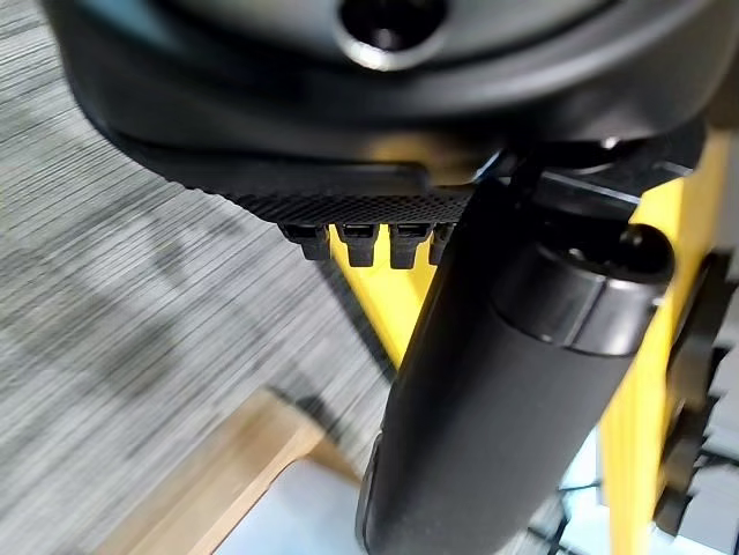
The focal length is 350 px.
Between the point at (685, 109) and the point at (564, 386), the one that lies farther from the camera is the point at (564, 386).
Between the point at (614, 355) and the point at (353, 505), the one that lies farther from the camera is the point at (353, 505).
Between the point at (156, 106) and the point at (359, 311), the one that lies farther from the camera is the point at (359, 311).
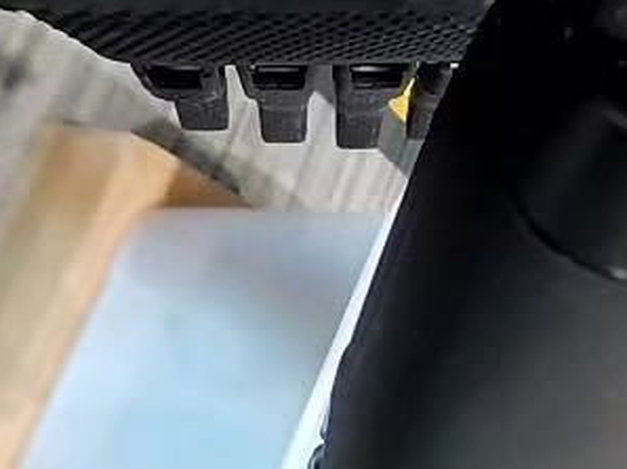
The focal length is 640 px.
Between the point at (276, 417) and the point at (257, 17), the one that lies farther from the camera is the point at (276, 417).
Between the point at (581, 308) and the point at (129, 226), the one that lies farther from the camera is the point at (129, 226).
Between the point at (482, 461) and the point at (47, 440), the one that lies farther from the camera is the point at (47, 440).
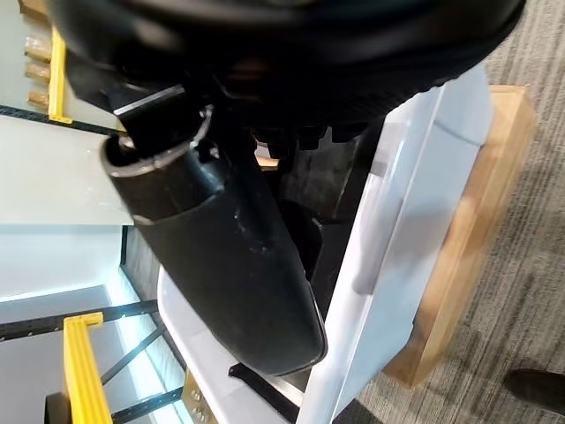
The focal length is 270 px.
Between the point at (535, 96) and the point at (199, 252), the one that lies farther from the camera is the point at (535, 96).
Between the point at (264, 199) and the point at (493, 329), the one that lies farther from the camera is the point at (493, 329).
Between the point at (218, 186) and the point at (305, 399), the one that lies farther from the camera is the point at (305, 399).
